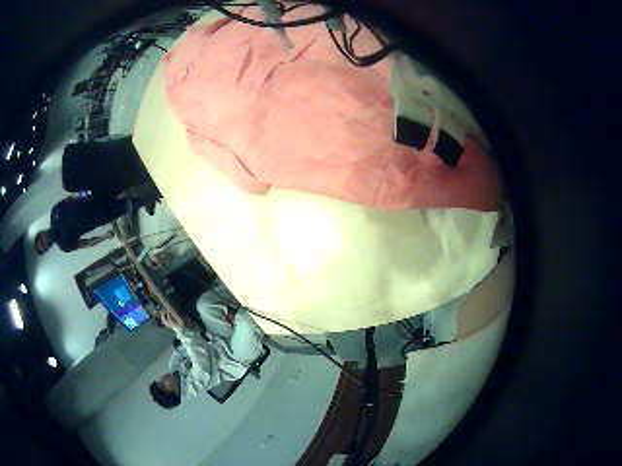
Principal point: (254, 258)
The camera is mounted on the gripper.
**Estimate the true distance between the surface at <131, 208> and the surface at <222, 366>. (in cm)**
115.8

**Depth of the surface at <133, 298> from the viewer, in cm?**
136.3

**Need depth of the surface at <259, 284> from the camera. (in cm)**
29.0

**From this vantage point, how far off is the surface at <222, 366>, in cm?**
84.7

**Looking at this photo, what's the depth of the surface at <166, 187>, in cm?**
31.1

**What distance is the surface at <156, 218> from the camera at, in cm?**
223.4

